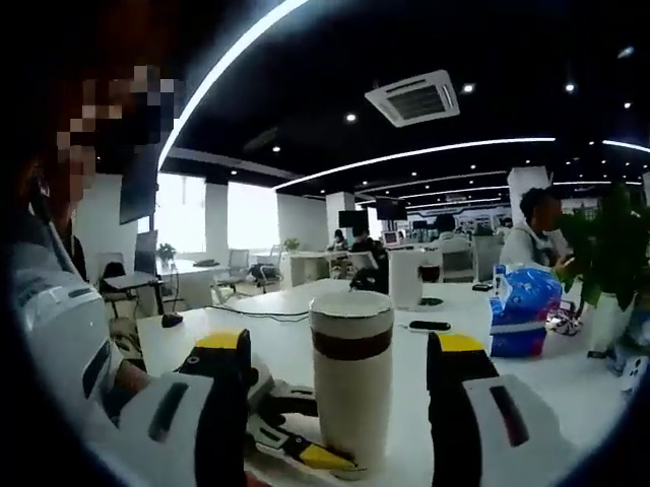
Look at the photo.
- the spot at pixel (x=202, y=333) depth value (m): 0.52
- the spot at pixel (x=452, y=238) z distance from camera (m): 2.15
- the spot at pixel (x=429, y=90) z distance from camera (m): 1.89
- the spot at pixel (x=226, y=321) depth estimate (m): 0.65
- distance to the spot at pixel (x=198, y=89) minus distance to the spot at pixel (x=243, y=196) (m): -3.63
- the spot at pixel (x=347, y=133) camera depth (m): 3.62
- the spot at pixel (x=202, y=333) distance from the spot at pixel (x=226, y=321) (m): 0.13
